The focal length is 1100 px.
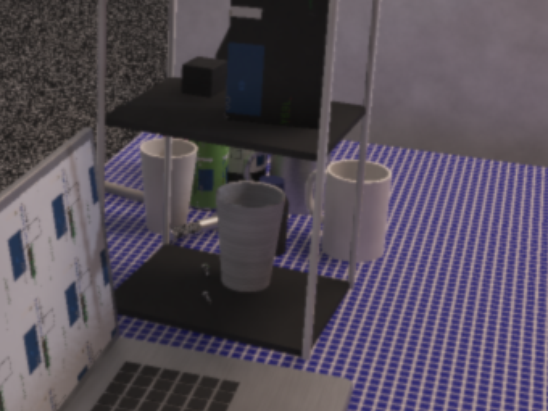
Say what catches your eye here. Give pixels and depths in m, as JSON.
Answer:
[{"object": "mug", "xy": [344, 208], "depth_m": 1.277}, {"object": "laptop", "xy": [76, 392], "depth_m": 0.980}, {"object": "cup", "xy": [249, 232], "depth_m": 1.158}, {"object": "box", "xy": [278, 28], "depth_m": 1.042}]

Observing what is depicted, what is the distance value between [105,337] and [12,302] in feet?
0.650

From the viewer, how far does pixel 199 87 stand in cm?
115.1

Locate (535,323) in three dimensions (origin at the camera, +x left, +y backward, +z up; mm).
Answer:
(-277, -1188, -124)

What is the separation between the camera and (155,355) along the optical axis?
1.051 metres

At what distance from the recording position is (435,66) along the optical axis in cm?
169.5

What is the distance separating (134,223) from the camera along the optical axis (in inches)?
53.63

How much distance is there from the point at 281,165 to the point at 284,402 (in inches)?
18.41

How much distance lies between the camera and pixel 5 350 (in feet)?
2.780

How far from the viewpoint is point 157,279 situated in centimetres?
120.7

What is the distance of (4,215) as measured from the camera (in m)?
0.840

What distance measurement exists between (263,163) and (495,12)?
0.460m

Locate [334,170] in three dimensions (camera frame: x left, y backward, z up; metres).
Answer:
(-0.072, -1.317, 0.043)

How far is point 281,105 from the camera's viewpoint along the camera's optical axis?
107.1 cm
